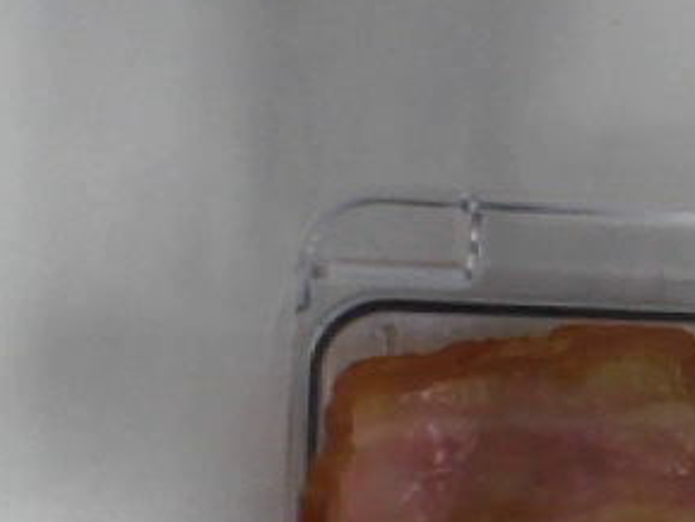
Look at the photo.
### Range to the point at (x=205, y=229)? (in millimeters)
In camera coordinates, the point at (x=205, y=229) has a depth of 181 millimeters.

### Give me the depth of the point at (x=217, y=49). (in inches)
The range from the camera to the point at (x=217, y=49) is 7.0 inches.

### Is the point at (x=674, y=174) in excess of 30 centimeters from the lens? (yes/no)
No

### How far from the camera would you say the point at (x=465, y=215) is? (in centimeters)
Looking through the camera, the point at (x=465, y=215) is about 18.5 centimeters away.

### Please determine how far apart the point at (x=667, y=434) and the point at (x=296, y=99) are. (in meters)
A string stretched from the point at (x=667, y=434) to the point at (x=296, y=99) would measure 0.078 meters.

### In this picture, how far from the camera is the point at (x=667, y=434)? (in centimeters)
The z-distance from the camera to the point at (x=667, y=434) is 18.6 centimeters.

